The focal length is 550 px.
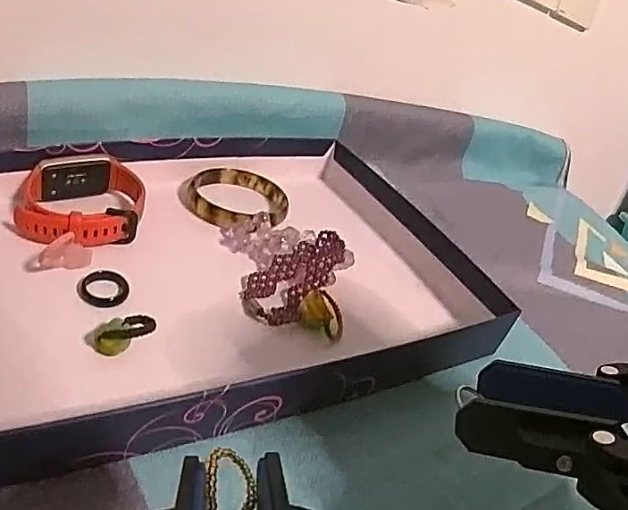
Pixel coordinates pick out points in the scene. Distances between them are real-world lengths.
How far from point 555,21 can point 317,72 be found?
318 millimetres

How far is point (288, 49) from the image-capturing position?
41.8 centimetres

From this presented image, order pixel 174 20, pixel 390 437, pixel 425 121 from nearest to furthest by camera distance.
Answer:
pixel 390 437 → pixel 174 20 → pixel 425 121

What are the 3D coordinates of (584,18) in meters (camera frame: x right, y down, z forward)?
(0.333, -0.291, 0.563)

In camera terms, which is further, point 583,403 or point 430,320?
point 430,320

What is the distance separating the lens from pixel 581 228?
0.507 meters

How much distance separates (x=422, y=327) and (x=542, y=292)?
0.436 ft

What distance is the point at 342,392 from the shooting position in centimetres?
22.0

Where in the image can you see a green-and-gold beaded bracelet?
(229, 506)

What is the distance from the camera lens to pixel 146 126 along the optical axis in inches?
14.52

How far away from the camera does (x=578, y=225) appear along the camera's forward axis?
0.514 metres

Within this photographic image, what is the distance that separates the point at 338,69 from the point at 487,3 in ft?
0.604

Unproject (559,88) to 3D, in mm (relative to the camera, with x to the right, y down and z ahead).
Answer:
(310, -213, 619)

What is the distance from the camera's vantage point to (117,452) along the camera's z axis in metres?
0.167

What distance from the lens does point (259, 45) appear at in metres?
0.404

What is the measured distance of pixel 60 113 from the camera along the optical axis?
0.329 m

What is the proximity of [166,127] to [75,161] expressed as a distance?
10.8 centimetres

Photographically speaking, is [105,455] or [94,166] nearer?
[105,455]
